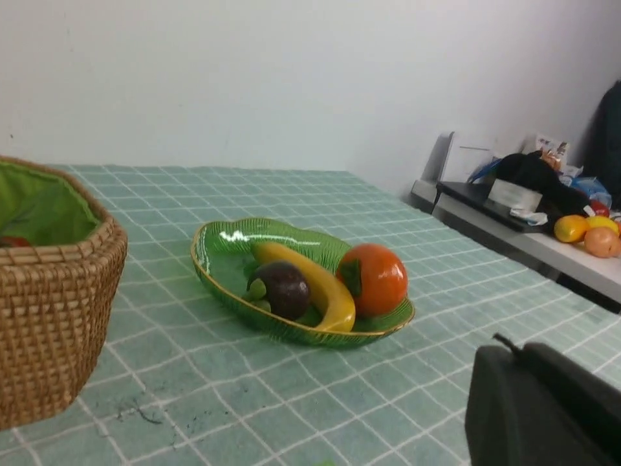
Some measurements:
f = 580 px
hey which is further back, the spot at pixel (x=435, y=150) or the spot at pixel (x=311, y=88)
A. the spot at pixel (x=435, y=150)
B. the spot at pixel (x=311, y=88)
Answer: A
Measure how far the spot at pixel (x=171, y=120) and the spot at pixel (x=246, y=422) are from each other.
A. 99.5cm
B. 34.3cm
C. 20.1cm
D. 58.4cm
Answer: D
Report the depth value at the spot at pixel (x=510, y=276).
A. 103.3cm
B. 236.7cm
C. 156.4cm
Answer: A
